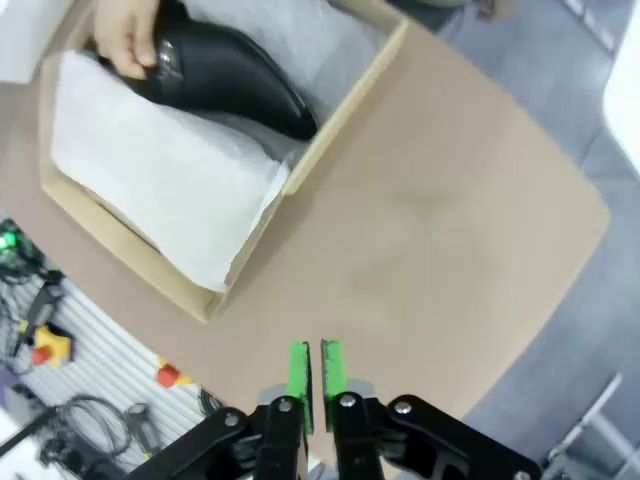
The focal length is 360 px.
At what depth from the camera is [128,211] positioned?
0.438 metres

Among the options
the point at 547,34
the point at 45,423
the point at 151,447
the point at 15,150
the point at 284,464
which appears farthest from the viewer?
the point at 547,34

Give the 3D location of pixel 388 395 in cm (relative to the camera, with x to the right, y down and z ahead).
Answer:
(10.2, 21.4, 49.9)

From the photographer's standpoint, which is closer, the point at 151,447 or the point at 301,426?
the point at 301,426

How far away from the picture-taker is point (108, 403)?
69.9cm

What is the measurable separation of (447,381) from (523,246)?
224 millimetres

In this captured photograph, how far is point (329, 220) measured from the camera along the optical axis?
458 millimetres

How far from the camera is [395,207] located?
0.450m

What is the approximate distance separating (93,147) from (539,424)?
2012 mm

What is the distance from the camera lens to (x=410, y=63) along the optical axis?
41.4 cm

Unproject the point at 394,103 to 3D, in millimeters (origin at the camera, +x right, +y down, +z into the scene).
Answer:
(95, -183, 426)

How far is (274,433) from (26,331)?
863mm

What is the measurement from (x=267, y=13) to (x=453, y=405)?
0.582m

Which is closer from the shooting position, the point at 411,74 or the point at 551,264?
the point at 411,74

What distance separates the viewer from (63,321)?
26.31 inches

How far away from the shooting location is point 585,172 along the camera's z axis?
125.6 cm

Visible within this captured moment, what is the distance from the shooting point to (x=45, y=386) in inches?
28.13
